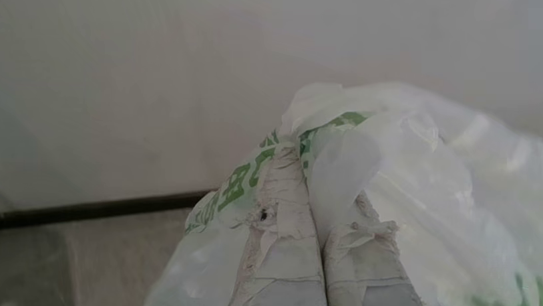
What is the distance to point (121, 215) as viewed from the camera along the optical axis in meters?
0.82

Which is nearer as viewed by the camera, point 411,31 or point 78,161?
point 411,31

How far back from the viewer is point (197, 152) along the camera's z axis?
0.70 m

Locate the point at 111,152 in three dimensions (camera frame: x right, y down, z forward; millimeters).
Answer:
(-248, 0, 674)

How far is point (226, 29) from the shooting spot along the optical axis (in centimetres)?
50.2

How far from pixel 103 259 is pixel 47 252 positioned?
0.11 meters

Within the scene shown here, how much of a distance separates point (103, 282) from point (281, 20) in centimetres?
54.9

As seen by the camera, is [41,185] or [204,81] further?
[41,185]

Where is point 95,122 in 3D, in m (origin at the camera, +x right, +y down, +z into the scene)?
(-0.246, -0.041, 0.611)

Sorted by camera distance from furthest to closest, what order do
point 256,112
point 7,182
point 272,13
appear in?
point 7,182, point 256,112, point 272,13

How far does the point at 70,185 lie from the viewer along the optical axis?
0.74m

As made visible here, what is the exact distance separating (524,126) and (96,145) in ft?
2.30

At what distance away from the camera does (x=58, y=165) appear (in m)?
0.69

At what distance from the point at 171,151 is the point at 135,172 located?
0.09 m

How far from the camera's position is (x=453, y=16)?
0.52 metres

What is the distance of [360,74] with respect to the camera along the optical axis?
0.59 meters

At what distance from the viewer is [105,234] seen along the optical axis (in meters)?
0.80

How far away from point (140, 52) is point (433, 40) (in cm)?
35.7

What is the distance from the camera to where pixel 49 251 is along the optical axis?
0.79 metres

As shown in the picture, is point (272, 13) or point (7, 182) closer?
point (272, 13)

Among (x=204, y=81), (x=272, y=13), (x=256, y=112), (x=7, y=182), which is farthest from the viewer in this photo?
(x=7, y=182)

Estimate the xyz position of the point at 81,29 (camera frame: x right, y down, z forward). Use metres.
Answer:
(-0.206, -0.133, 0.481)

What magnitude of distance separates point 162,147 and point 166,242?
20.6cm
